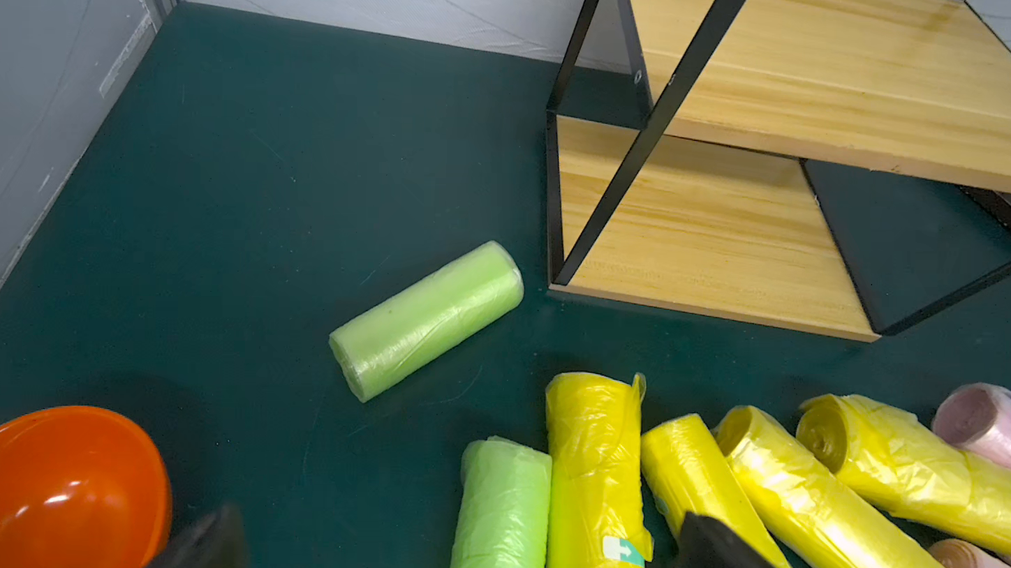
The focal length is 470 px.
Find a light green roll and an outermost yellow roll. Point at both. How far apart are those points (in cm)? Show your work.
Light green roll: at (424, 320), depth ≈ 31.3 cm
Outermost yellow roll: at (875, 567), depth ≈ 26.8 cm
Offset across the image ≈ 29.1 cm
Depth offset = 31.3 − 26.8 = 4.5 cm
Total distance = √(offset across the image² + depth offset²) = √(29.1² + 4.5²) = 29.4 cm
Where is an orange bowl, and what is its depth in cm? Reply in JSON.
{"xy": [38, 521], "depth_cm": 24.3}
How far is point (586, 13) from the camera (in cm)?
40.7
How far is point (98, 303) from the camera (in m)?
0.331
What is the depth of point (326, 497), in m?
0.287
